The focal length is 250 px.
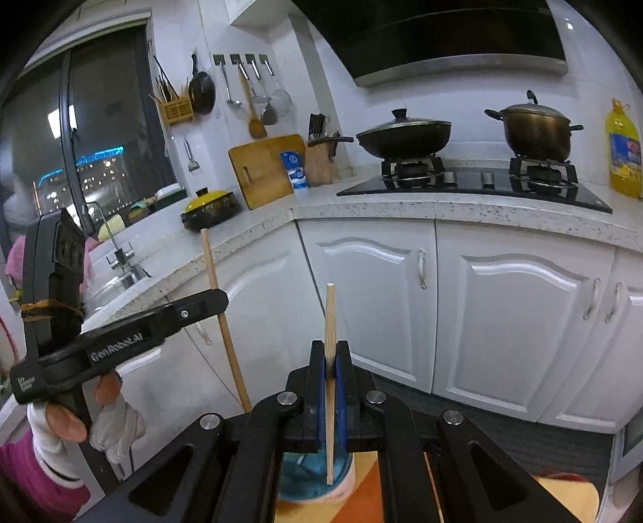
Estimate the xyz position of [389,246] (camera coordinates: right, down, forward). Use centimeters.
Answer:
(16.8, -10.3, 61.2)

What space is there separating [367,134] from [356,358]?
840mm

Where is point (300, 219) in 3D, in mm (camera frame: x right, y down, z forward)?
(-73, -214, 769)

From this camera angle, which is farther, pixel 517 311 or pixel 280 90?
pixel 280 90

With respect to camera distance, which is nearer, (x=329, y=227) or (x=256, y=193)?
(x=329, y=227)

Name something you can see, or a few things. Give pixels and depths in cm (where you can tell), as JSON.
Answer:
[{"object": "wok", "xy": [404, 136], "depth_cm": 58.9}, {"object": "pot", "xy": [536, 128]}, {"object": "oil bottle", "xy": [625, 149]}, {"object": "cutting board", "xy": [267, 169], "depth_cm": 95.6}, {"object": "speckled counter", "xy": [442, 209], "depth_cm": 44.8}, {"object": "knife block", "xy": [321, 161], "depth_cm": 98.0}]

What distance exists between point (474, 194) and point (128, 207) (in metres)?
1.301

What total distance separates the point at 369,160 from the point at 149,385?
4.104 feet

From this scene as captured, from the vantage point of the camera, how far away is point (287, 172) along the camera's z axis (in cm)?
101.3

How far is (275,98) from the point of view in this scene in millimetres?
881

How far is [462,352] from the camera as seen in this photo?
626 millimetres

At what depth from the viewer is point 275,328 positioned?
807 mm

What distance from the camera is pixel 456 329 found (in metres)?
0.603

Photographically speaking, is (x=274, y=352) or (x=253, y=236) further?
(x=274, y=352)

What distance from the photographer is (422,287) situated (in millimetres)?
610

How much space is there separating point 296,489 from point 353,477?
8.2 centimetres

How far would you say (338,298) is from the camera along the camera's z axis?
0.869 meters

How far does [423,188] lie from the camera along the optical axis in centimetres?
52.8
